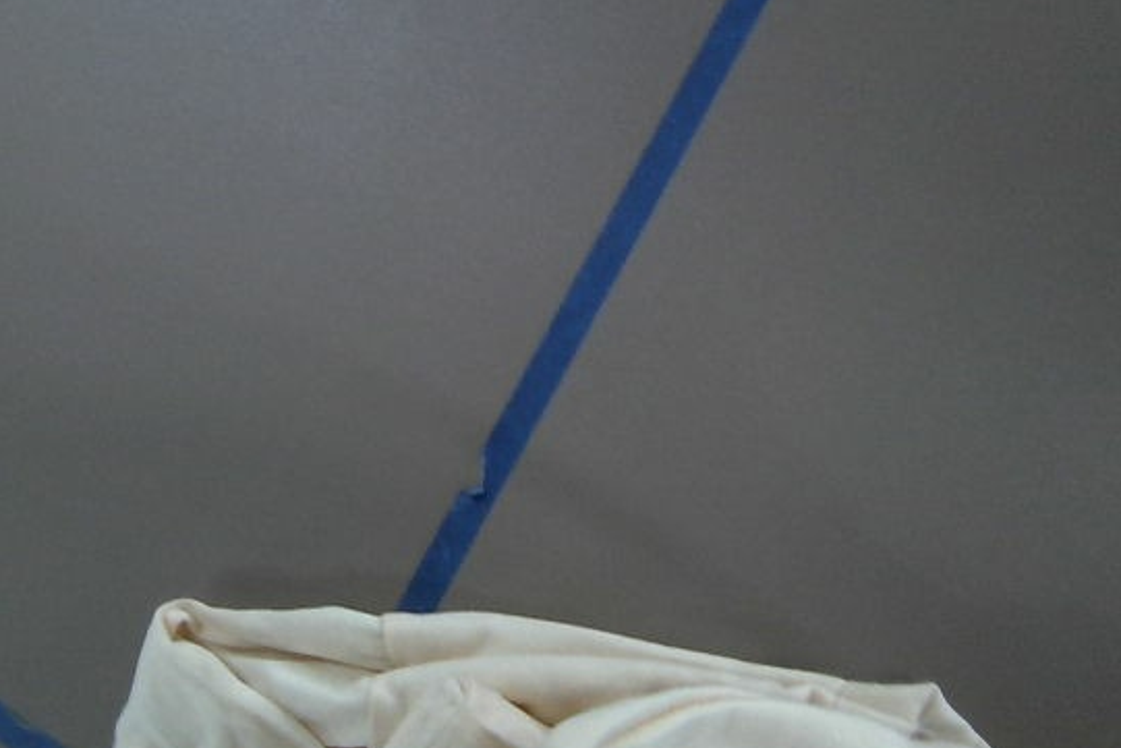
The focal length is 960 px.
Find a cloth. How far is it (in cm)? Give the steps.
Position in the image: (301, 709)
Opposite edges: (127, 706), (947, 706)
Span in the image = 947 - 127 = 820 px
Physical span ≈ 21.0 cm
Depth = focal length * physical span / span in the image = 960 * 21.0 / 820 = 24.6 cm
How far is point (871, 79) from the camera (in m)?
0.253
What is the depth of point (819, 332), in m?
0.250
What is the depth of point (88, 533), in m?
0.281
